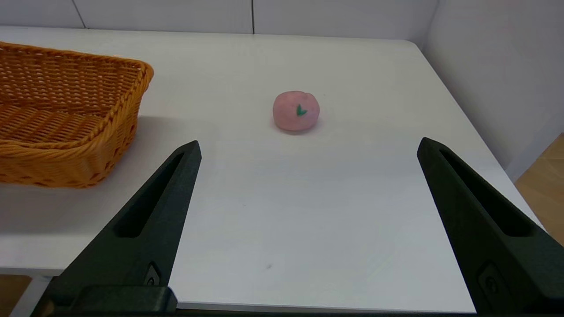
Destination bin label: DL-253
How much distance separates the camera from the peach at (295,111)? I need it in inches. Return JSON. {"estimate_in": 14.5}
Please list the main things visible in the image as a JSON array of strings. ["brown woven basket", "round pink object with a green mark", "white table", "black gripper fingers"]
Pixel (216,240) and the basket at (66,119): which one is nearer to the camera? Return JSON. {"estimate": "pixel (216,240)"}
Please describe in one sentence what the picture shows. The picture shows a white table holding a round pink object with a green mark and a brown woven basket, with two black gripper fingers in the foreground.
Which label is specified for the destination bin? The destination bin label is DL-253.
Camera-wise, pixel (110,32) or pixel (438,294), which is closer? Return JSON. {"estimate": "pixel (438,294)"}
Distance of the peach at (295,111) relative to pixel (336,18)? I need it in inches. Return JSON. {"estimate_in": 14.4}
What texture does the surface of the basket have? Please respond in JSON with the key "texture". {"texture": "woven"}
